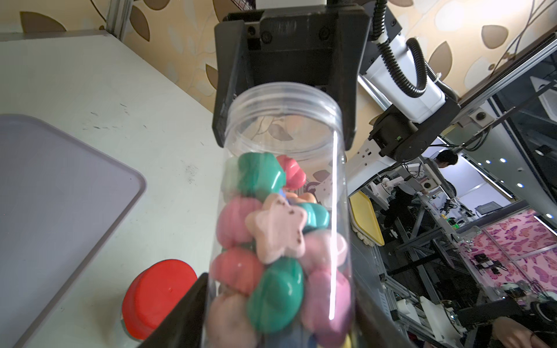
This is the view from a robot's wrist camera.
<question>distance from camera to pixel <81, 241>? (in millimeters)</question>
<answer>279 mm</answer>
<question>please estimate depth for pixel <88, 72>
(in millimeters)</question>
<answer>455 mm</answer>
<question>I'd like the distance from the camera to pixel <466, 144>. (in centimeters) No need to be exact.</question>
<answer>56 cm</answer>
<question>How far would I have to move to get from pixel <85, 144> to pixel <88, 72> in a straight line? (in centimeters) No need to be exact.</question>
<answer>22 cm</answer>
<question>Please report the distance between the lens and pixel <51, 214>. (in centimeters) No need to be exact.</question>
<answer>27 cm</answer>
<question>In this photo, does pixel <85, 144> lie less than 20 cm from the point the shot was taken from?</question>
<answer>no</answer>
